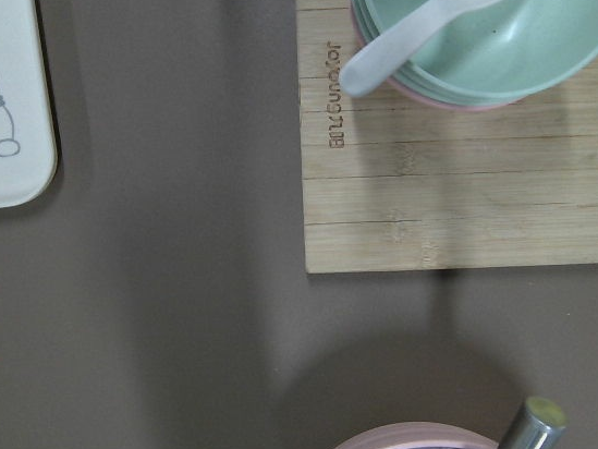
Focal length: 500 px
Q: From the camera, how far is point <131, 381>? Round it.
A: 0.36 m
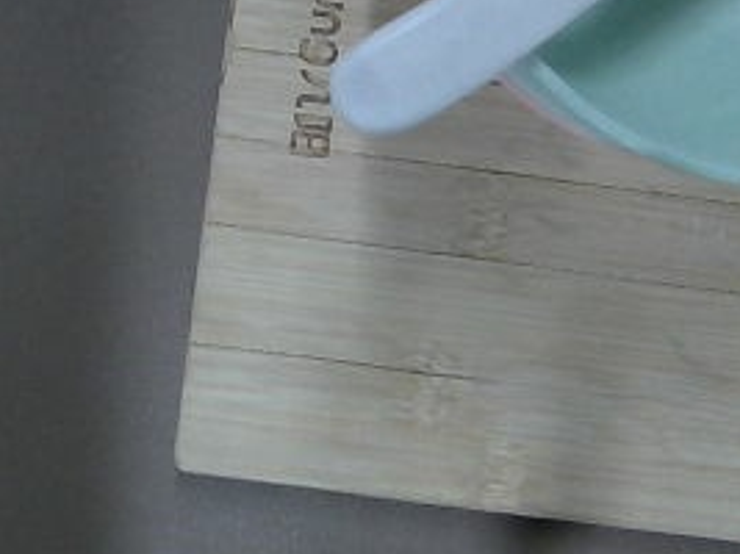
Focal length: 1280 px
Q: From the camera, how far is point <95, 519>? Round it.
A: 0.34 m
